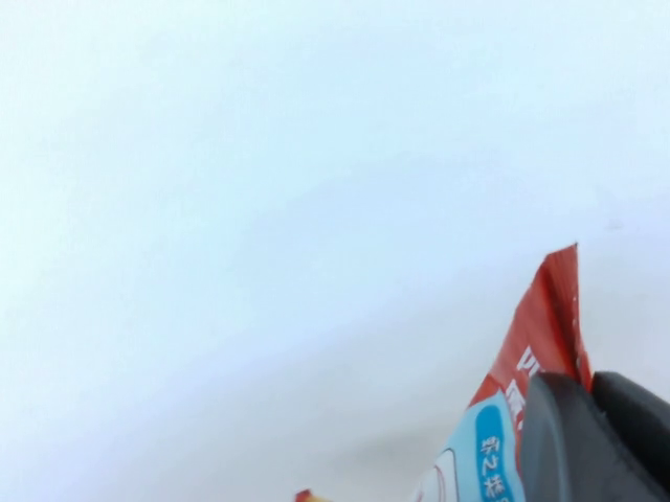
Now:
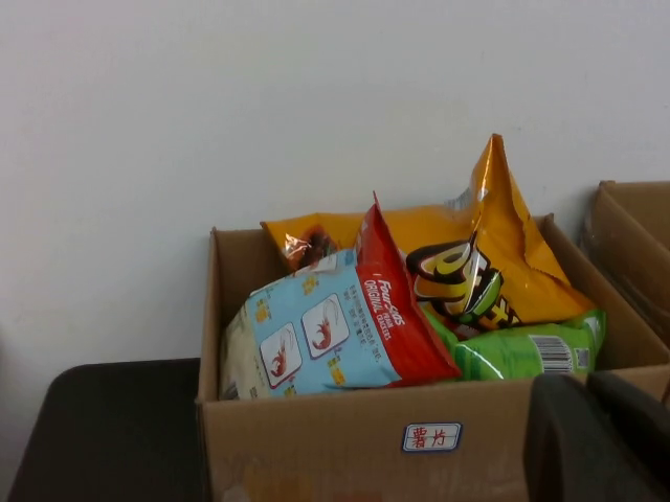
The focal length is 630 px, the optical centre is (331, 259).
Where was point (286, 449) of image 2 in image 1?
out of view
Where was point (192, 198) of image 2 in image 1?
out of view
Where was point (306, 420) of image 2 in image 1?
out of view
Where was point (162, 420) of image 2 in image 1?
out of view
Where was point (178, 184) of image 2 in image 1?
out of view
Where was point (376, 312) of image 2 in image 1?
out of view
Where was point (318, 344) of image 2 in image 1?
out of view
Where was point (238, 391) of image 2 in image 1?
out of view
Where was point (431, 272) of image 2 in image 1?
out of view
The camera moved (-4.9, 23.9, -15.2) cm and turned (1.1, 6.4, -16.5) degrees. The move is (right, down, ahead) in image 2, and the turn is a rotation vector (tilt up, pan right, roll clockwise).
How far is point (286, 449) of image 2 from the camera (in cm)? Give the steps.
In image 1: out of view, so can't triangulate
Depth ≈ 38.7 cm
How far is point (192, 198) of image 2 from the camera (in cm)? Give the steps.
In image 1: out of view, so can't triangulate
Depth ≈ 53.5 cm
